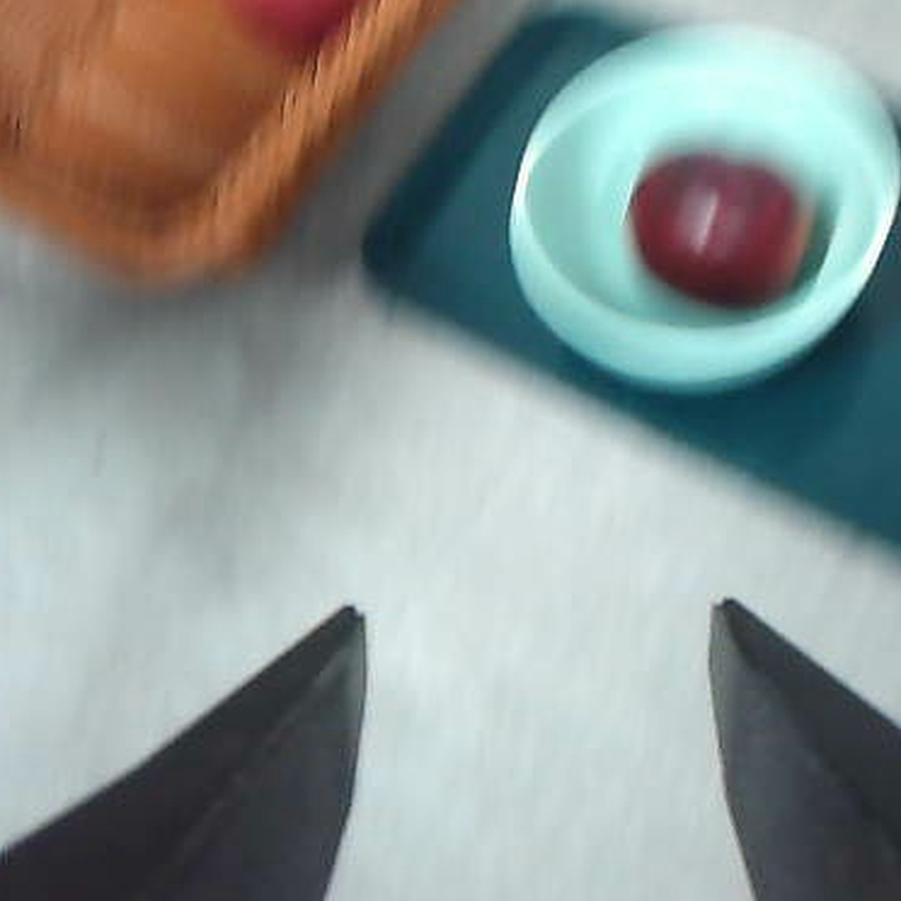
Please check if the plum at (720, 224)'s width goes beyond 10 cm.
no
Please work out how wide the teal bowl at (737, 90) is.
~12.4 cm
